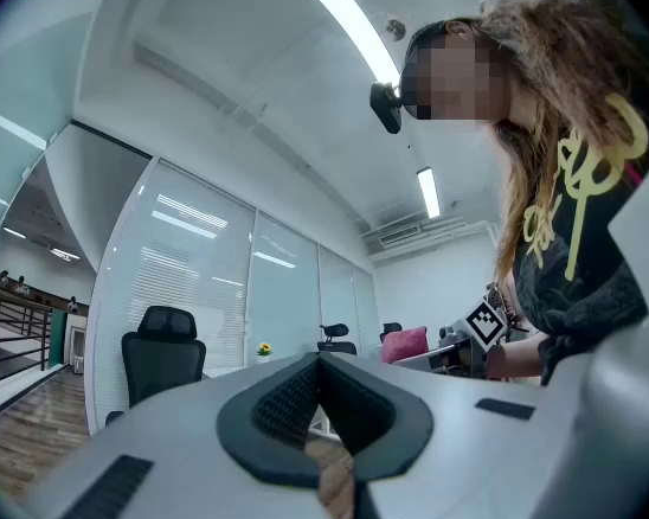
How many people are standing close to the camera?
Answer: One
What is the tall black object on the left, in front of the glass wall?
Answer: An office chair
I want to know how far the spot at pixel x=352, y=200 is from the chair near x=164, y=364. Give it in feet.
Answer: Around 11.5ft.
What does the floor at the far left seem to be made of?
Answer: Wood or wood-look planks
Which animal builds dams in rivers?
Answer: The beaver
